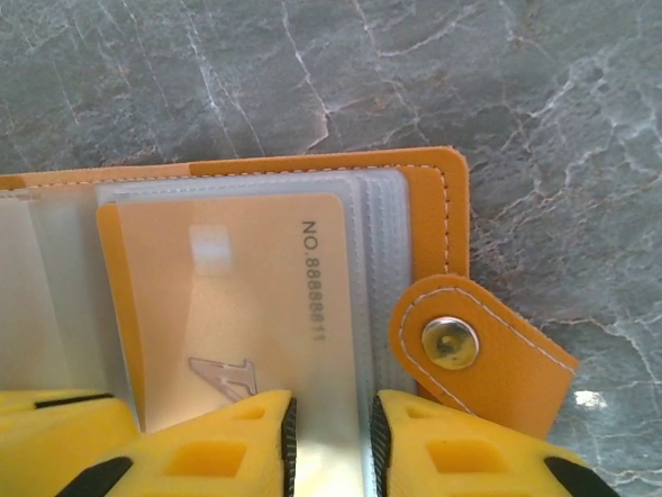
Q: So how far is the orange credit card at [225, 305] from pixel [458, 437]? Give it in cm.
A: ~5.1 centimetres
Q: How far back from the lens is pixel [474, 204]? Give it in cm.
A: Looks like 8.5 centimetres.
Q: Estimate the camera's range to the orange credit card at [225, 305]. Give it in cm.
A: 9.2 centimetres.
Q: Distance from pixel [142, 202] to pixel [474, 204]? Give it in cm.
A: Estimated: 6.8 centimetres.
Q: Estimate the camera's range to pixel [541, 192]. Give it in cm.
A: About 8.1 centimetres.
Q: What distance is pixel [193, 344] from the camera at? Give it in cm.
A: Roughly 9.6 centimetres from the viewpoint.
